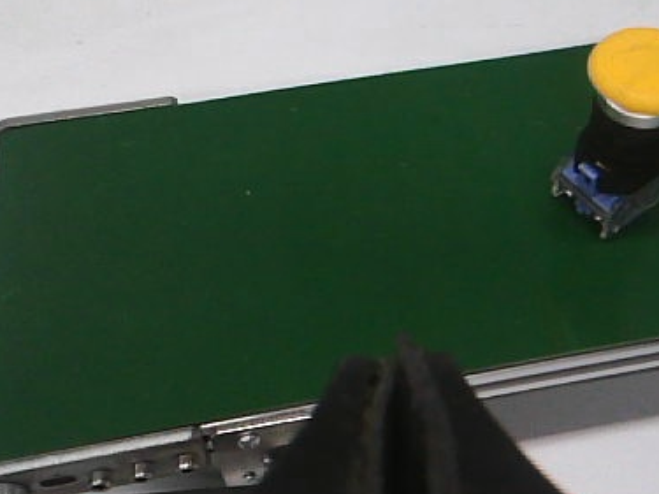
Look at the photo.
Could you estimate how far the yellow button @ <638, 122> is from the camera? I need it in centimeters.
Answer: Roughly 27.2cm.
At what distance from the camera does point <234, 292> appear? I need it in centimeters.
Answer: Roughly 32.4cm.
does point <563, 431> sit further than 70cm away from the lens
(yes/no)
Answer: No.
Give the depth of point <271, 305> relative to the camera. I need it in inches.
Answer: Roughly 12.6in.
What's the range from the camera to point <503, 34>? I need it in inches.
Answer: Roughly 19.3in.
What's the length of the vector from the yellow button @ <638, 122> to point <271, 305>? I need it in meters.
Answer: Roughly 0.144m.
